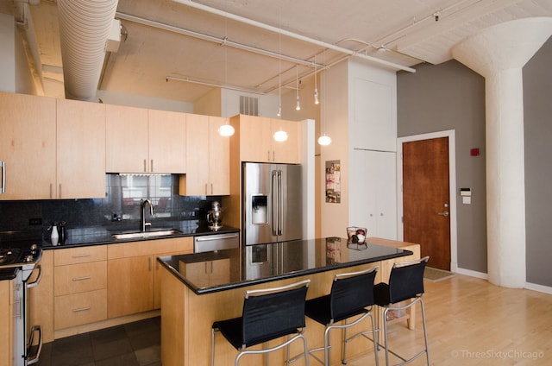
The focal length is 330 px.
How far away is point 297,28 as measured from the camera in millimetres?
4254

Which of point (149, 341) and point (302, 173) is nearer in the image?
point (149, 341)

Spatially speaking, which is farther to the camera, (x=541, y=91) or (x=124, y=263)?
(x=541, y=91)

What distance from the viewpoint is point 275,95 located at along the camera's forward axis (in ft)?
23.6

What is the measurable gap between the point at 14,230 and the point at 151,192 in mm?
1440

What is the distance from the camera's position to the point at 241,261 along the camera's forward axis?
2.37 meters

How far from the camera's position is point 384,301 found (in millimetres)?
2428

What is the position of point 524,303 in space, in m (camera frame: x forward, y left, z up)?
(3.93, -2.95, -1.43)

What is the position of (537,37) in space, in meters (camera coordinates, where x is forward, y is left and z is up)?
(4.09, -3.23, 1.80)

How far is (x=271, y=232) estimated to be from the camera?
4.41 metres

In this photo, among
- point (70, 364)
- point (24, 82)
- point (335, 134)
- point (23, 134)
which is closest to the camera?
point (70, 364)

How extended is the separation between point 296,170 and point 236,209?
100 centimetres

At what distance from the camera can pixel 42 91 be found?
5.95m

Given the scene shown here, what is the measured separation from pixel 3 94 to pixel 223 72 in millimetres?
3305

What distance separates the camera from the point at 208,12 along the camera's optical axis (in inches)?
148

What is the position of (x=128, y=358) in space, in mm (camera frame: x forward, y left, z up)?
(2766, 1236, -1466)

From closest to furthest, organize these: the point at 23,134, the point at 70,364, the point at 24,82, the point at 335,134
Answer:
the point at 70,364 < the point at 23,134 < the point at 24,82 < the point at 335,134

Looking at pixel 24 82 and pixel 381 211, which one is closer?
pixel 24 82

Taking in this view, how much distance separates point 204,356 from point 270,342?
483mm

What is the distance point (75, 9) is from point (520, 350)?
4.37m

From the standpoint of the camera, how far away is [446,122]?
210 inches

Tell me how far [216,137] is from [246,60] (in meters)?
1.64

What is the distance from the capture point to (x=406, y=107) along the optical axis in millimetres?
5883
